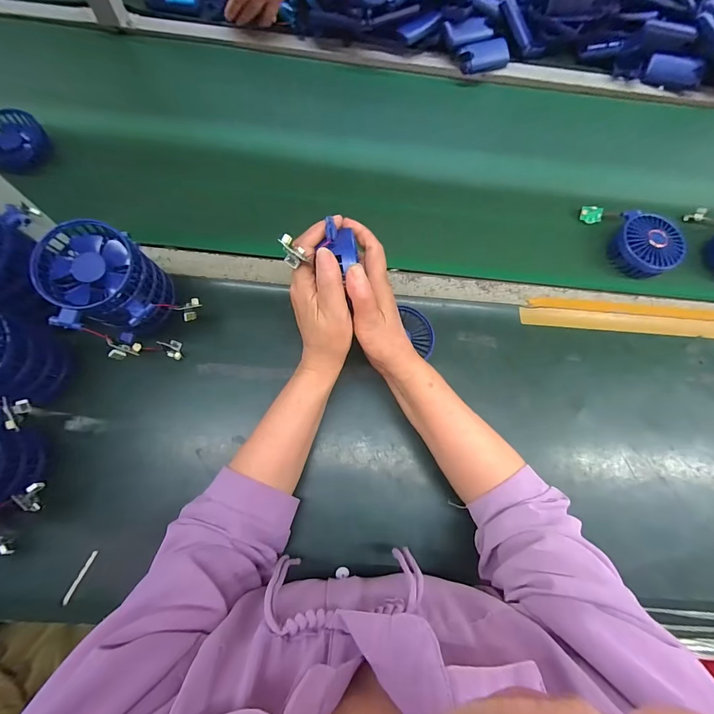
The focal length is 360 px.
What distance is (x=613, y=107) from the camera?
67.6cm

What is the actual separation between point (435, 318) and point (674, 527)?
1.239 ft

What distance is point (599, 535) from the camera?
43.0 cm

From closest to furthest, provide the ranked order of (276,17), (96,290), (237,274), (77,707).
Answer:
(77,707) → (96,290) → (237,274) → (276,17)

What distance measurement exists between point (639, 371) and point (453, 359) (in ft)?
0.836

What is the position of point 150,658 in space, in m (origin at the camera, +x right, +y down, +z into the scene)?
(-0.118, 0.172, 0.207)

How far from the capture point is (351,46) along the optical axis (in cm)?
63.4

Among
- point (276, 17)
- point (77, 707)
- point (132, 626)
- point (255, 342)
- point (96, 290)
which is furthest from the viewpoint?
point (276, 17)

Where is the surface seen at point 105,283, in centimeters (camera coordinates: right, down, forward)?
(-24.8, -7.3, 35.7)

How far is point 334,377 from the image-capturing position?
1.181 ft

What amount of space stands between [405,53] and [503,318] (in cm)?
49.3

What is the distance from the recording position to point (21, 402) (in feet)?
1.131

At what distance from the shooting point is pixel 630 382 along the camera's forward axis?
0.481 meters

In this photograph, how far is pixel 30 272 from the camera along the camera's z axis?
1.091 ft

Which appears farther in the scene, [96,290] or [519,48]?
[519,48]

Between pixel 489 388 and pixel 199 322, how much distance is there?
1.257 feet

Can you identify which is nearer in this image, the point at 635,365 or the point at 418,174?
the point at 635,365

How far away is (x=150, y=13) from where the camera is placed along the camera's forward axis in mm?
609

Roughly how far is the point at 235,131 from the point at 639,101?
2.307 ft

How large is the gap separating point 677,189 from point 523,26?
45.4cm

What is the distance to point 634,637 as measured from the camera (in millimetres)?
194

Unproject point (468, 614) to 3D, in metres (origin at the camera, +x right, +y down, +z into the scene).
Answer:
(0.079, 0.182, 0.256)

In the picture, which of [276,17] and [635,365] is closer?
[635,365]
